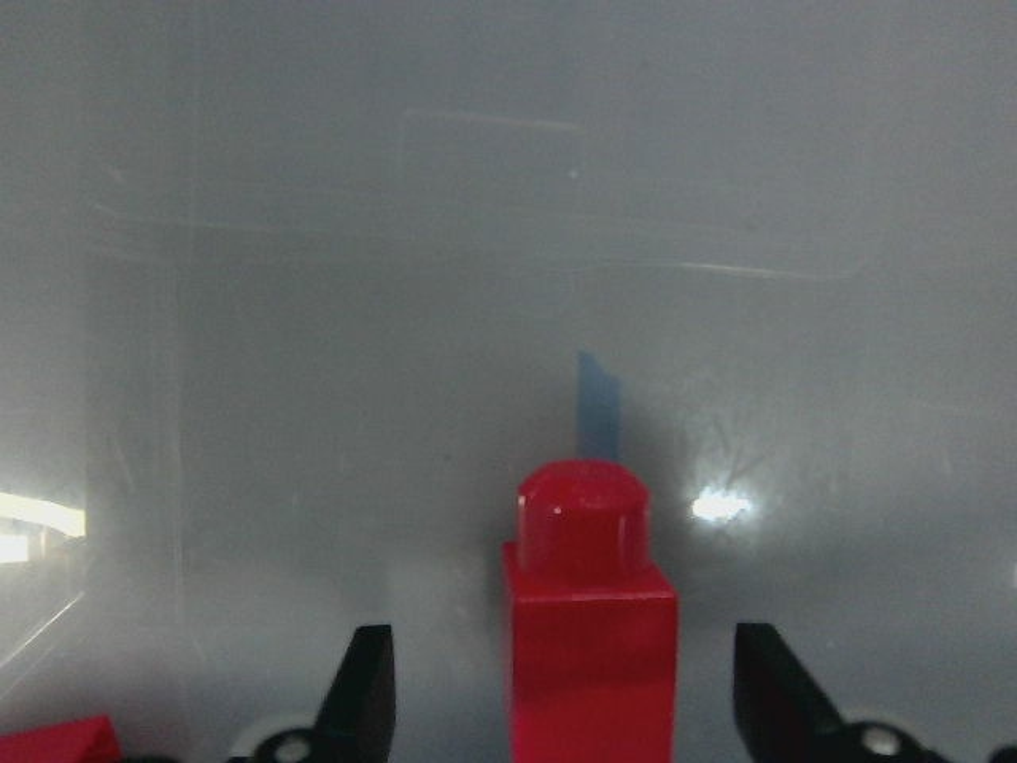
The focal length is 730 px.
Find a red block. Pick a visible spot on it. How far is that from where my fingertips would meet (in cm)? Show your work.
Where the fingertips would meet: at (569, 648), depth ~ 16.0 cm
Red block: at (591, 604), depth ~ 13.6 cm
Ahead = object depth - fingertip depth = 13.6 - 16.0 = -2.4 cm
Right of the fingertips ~ 0.2 cm
Down from the fingertips ~ -1.7 cm
Straight-line distance = sqrt(ahead**2 + right**2 + down**2) = sqrt((-2.4)**2 + 0.2**2 + (-1.7)**2) = 2.9 cm
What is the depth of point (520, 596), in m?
0.14
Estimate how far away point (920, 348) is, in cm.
17.2
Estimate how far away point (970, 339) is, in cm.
17.3
